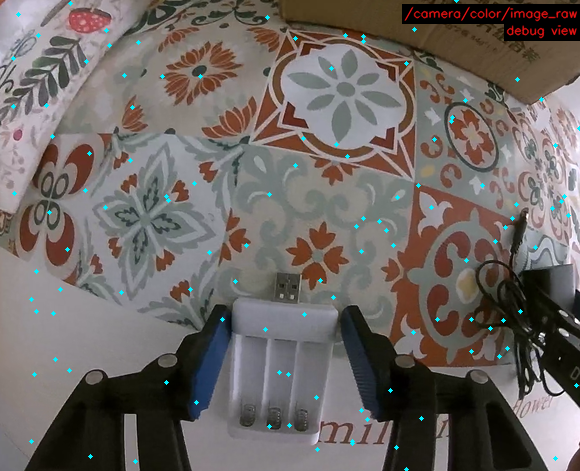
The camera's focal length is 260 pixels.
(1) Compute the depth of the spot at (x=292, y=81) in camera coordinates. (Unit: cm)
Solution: approximately 13.8 centimeters
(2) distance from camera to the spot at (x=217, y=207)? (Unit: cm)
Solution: approximately 12.9 centimeters
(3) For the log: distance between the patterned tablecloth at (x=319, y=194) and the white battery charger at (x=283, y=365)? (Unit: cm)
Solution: approximately 8.6 centimeters
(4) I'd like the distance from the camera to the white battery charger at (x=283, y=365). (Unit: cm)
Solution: approximately 11.3 centimeters
